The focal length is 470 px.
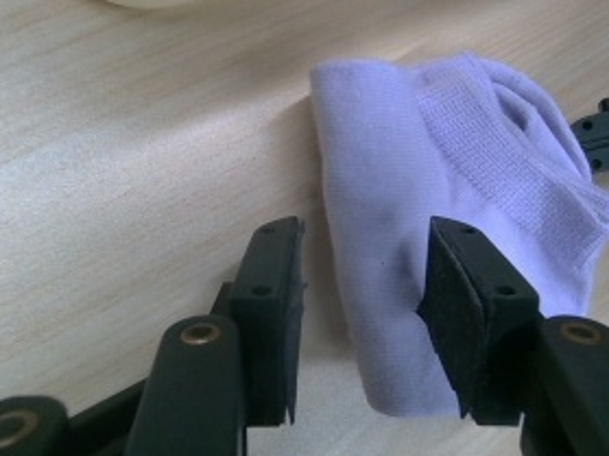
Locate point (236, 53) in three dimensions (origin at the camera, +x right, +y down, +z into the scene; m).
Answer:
(-0.018, -0.047, 0.128)

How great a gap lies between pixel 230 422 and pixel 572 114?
17.8 cm

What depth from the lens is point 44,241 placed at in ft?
0.355

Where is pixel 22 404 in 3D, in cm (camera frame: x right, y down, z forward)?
(-3.5, 2.2, 5.9)

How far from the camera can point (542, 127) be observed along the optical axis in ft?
0.431

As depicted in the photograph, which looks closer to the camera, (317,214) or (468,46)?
(317,214)

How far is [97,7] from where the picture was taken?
116mm

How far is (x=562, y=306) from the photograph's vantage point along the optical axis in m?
0.123

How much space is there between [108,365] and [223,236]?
0.041m

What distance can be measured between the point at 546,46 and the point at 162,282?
160 mm

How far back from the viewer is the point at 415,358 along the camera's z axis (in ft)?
0.320

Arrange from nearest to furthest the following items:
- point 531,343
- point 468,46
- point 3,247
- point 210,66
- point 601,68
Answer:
point 531,343 < point 3,247 < point 210,66 < point 468,46 < point 601,68

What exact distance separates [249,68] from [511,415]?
104mm

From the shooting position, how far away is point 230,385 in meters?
0.060

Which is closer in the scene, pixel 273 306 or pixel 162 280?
pixel 273 306

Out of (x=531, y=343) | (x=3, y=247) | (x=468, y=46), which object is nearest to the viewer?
(x=531, y=343)

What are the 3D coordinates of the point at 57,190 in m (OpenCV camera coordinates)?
(-0.057, -0.009, 0.110)

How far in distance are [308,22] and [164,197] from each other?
6.6 cm

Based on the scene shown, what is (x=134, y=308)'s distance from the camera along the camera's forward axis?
0.374 ft

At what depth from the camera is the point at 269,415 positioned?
77 millimetres

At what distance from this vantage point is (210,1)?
12.7 centimetres

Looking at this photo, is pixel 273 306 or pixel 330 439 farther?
pixel 330 439

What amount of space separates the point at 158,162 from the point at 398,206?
6.0cm
